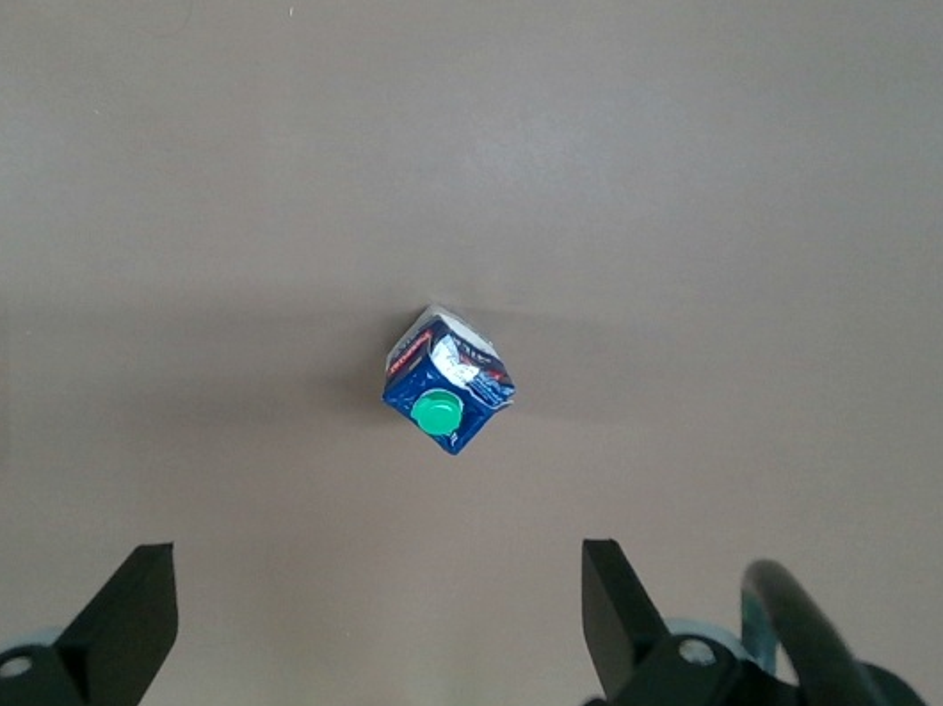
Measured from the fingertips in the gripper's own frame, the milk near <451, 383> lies 3.2 cm right, 3.1 cm down and 30.2 cm forward.
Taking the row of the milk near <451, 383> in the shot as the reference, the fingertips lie below it.
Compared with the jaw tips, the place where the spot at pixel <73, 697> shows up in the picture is lower.
